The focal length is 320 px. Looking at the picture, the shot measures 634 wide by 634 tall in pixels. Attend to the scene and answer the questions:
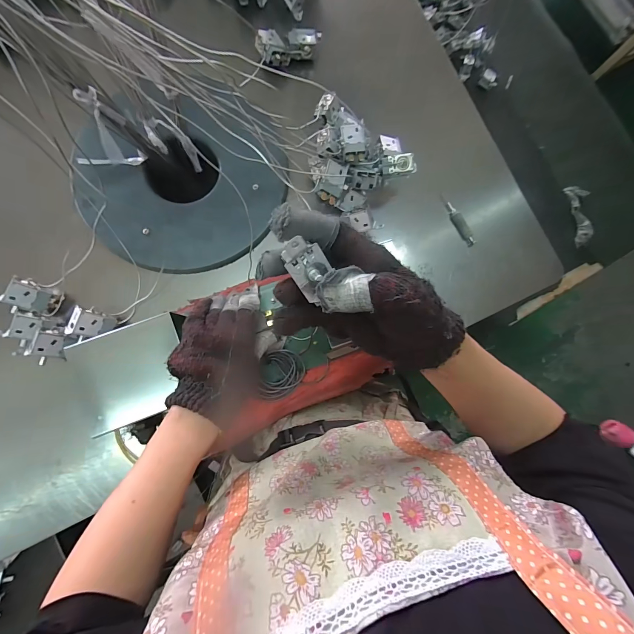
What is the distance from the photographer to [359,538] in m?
0.20

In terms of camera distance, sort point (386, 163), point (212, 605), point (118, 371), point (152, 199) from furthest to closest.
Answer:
1. point (118, 371)
2. point (152, 199)
3. point (386, 163)
4. point (212, 605)

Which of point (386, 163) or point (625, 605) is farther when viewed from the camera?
point (386, 163)

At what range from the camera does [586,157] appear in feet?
2.65

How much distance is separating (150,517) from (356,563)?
7.92 inches

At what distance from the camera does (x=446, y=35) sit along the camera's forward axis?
86.0 centimetres

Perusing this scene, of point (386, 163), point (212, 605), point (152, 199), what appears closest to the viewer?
point (212, 605)

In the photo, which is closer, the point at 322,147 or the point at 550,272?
the point at 322,147

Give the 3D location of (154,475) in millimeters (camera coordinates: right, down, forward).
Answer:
(-153, 149, 301)

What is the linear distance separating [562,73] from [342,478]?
108.6 centimetres

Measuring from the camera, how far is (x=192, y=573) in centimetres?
22.1

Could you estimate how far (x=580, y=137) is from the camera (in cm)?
80.6

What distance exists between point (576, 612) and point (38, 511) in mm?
740

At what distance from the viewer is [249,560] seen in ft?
0.68

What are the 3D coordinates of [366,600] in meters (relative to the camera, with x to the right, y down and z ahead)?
(0.028, 0.158, 0.178)

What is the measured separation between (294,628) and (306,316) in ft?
0.62

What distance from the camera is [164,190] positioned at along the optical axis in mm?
499

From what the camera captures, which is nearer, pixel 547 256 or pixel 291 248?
pixel 291 248

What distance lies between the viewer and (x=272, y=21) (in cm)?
56.3

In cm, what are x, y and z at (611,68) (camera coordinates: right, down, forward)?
(122.4, -103.3, 132.9)

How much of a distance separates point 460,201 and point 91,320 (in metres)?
0.57

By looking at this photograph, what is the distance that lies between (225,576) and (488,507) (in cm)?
17.9

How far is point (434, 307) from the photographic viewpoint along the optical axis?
0.777 feet
